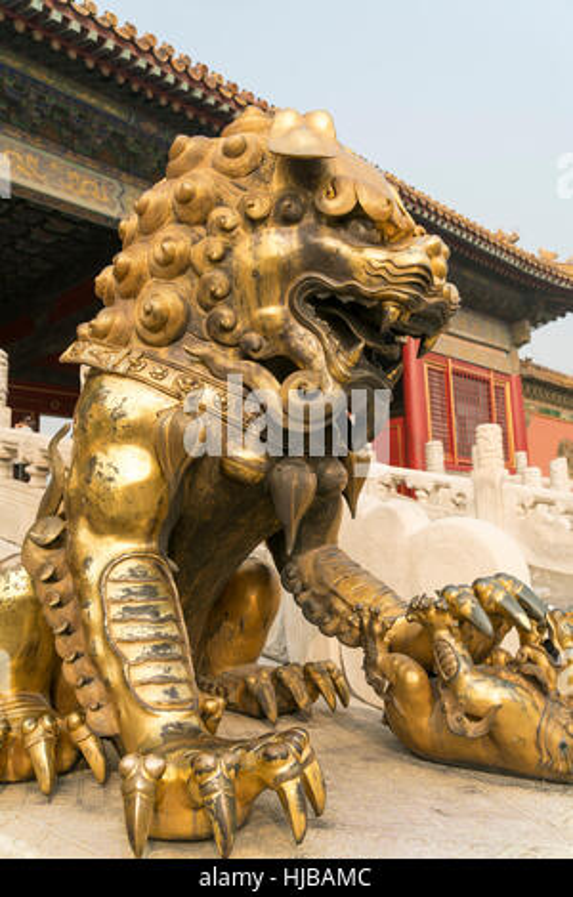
Is distance camera to the carved tassel at column 293, row 495 smaller than 90 centimetres? Return a boolean. false
Which is the more faraway one, the point at column 243, row 583 or the point at column 241, row 418? the point at column 243, row 583
Looking at this photo, what's the depth of the point at column 302, row 317? No need to be exact. Spell it out. two hundred twenty-two centimetres
The point at column 121, row 300 is how far from the camera? No need to be exact. Spell it out. two hundred forty-one centimetres
So how far is the carved tassel at column 293, row 495 from the point at column 121, row 300? No need to be exact. Spell it out. sixty-seven centimetres
I'm wondering how far the point at column 243, row 583 is from the point at column 241, row 418. No need to be exact. Spell it out. seventy-two centimetres
